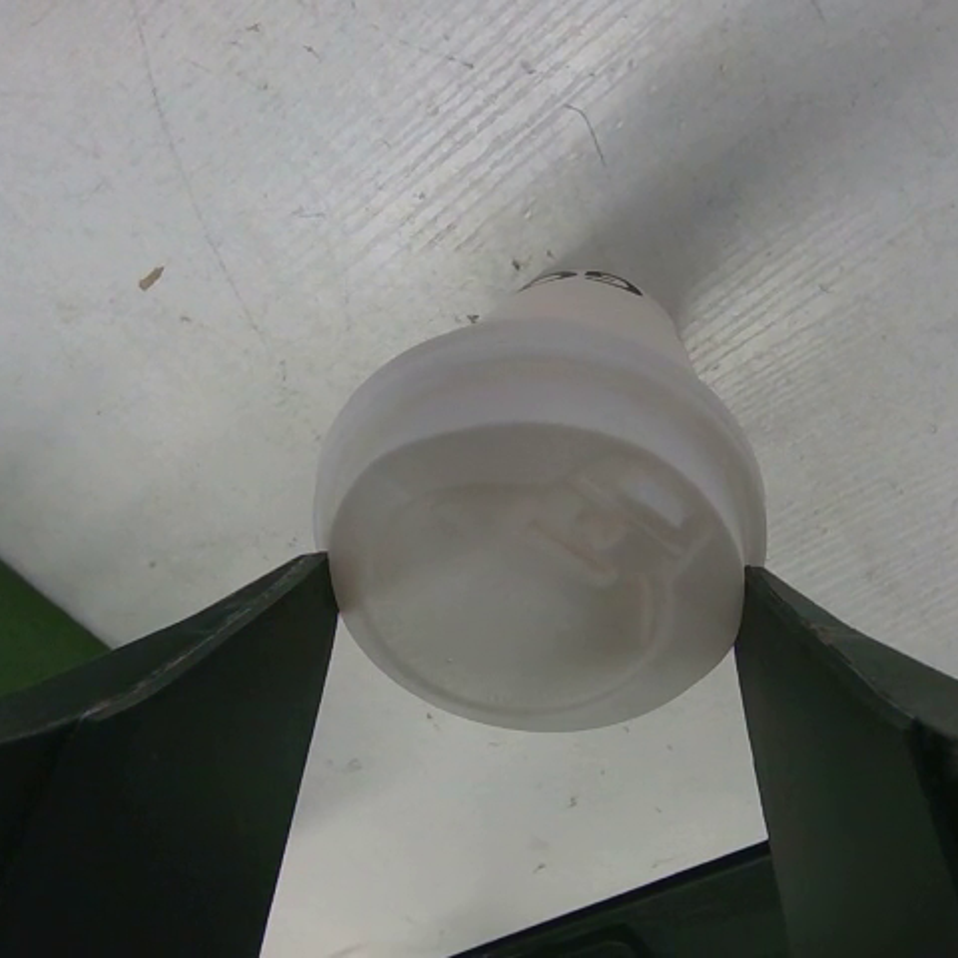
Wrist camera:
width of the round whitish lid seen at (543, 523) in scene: 3.2 in.
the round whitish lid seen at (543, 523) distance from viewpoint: 5.2 in.
